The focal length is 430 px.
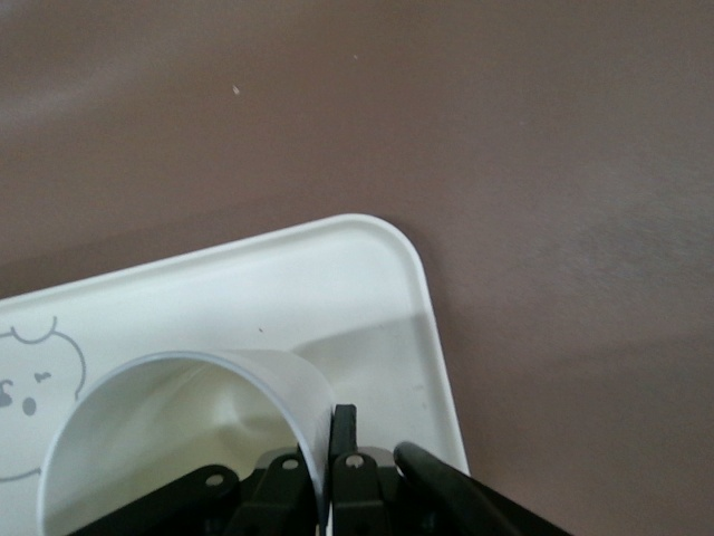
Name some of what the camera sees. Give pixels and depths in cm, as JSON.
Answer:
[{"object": "tray", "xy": [334, 280], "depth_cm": 20.6}]

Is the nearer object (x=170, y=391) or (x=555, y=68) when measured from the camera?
(x=170, y=391)

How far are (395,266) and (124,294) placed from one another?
0.143m

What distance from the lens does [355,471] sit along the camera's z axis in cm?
11.3

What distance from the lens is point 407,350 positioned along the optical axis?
0.200 m

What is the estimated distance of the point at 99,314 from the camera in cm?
22.7

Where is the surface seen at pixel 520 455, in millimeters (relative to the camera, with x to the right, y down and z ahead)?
(72, 83, 192)

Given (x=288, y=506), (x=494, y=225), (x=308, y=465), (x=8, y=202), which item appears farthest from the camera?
(x=8, y=202)

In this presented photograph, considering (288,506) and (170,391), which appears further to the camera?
(170,391)

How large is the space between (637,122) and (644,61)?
0.028m

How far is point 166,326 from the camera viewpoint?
220 mm

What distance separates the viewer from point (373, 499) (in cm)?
9.5

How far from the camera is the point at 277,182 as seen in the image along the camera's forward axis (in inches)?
8.59

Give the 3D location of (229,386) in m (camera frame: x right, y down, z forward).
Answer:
(-0.061, 0.055, 0.201)

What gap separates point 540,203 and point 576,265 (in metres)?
0.032

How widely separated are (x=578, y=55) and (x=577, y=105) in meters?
0.024

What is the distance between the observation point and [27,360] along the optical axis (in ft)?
0.764

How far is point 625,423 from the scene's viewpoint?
0.187 meters
